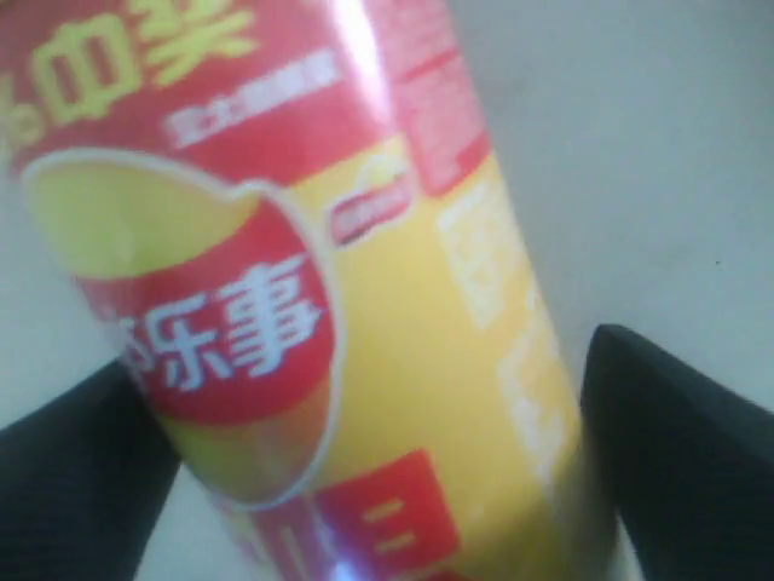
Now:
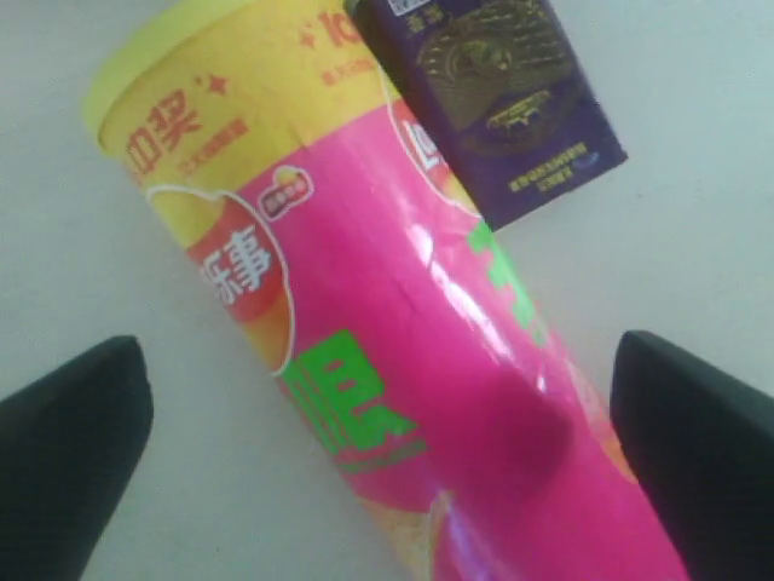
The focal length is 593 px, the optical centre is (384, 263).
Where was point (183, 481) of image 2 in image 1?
[685, 172]
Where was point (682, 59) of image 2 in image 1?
out of view
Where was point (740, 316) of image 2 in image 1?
out of view
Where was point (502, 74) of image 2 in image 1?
out of view
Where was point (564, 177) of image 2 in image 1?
out of view
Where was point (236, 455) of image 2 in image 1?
[748, 136]
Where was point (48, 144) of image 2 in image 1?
out of view
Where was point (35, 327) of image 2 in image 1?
out of view
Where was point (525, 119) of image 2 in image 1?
out of view
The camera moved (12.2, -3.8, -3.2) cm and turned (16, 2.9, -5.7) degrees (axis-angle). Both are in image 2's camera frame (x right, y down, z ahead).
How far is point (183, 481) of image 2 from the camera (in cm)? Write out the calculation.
In image 1: (685, 172)
Lens distortion: small
Without the rotation = (685, 172) rotated by (-16, -2.9, 5.7) degrees = (648, 367)
Shift in x = 648 − 183 = 465 px
Pixels from centre = 648 − 384 = 264 px
Depth = (focal length × move right − pixels from centre × move ahead) ÷ shift = (593 × 12.2 − 264 × (-3.2)) ÷ 465 = (7234.6 − (-844.8)) ÷ 465 = 8079.4 ÷ 465 = 17.4 cm
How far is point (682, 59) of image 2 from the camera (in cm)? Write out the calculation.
In image 1: out of view, so can't triangulate
Depth ≈ 20.3 cm
